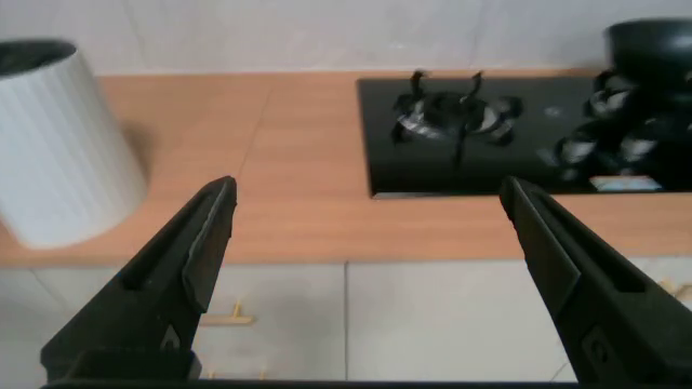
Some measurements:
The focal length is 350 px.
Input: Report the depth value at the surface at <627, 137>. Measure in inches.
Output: It's roughly 24.7 in from the lens.
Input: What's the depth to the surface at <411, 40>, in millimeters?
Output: I'd say 880 mm.
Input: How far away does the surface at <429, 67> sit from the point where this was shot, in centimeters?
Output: I'd say 92.6 cm.
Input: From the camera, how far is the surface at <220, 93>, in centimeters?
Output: The camera is 77.4 cm from the surface at <220, 93>.
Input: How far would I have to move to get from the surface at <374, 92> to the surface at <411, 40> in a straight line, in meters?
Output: Straight line: 0.209 m.
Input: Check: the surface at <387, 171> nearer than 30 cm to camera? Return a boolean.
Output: false
